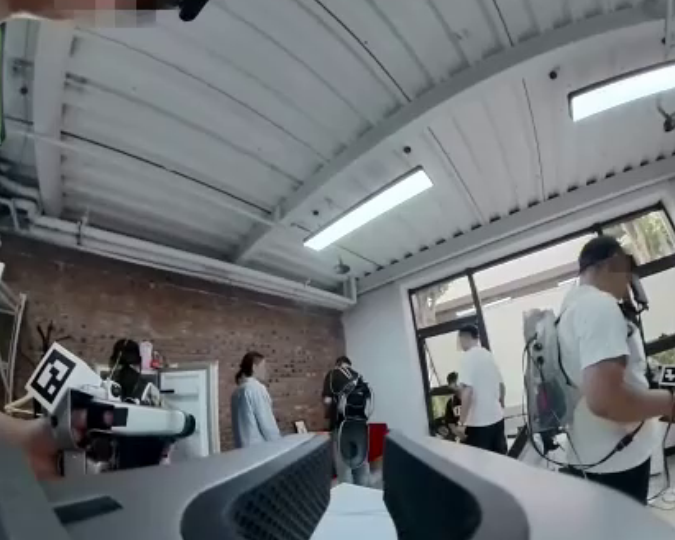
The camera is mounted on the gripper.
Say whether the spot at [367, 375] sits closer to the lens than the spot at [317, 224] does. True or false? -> False.
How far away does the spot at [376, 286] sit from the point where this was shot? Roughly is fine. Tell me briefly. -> I'd say 3.8 m.
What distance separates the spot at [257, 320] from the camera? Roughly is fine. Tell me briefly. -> It's roughly 3.0 m from the lens.
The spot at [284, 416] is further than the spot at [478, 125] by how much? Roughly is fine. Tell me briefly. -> My estimate is 1.1 m.
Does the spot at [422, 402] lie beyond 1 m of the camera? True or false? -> True.
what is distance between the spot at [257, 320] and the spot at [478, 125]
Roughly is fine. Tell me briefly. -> Roughly 3.0 m in a straight line.
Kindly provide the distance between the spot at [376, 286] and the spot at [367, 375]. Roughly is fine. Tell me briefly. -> 1.4 m or so.
